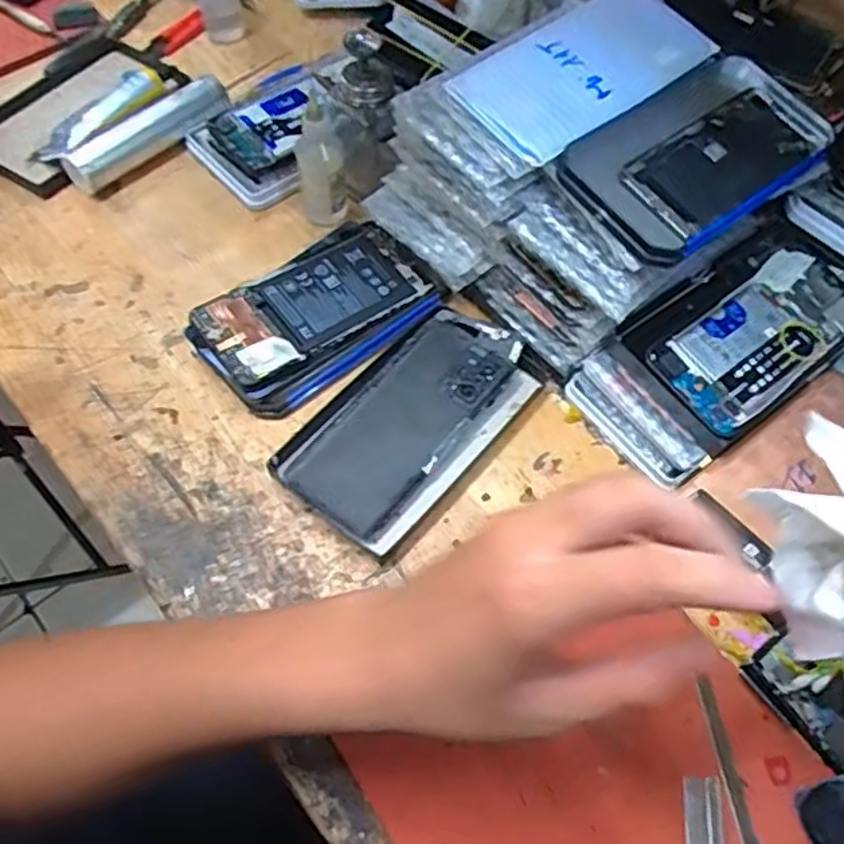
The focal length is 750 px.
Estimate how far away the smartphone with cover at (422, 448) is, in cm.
49.9
